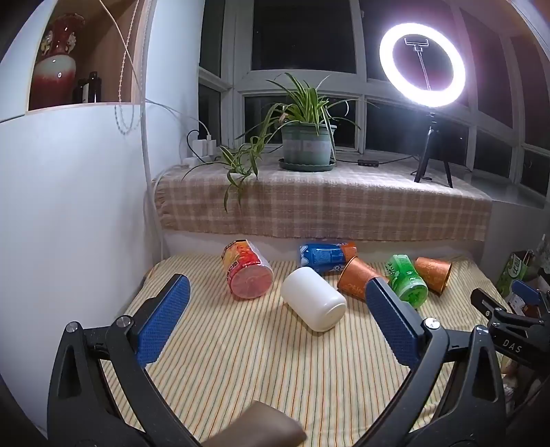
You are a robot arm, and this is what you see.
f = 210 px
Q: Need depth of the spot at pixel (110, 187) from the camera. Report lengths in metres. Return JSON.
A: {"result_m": 0.341}
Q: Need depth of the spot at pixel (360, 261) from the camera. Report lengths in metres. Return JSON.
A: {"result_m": 0.366}
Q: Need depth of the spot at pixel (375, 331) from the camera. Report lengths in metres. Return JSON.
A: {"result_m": 0.285}
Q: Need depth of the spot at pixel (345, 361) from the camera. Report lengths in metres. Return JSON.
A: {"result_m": 0.243}
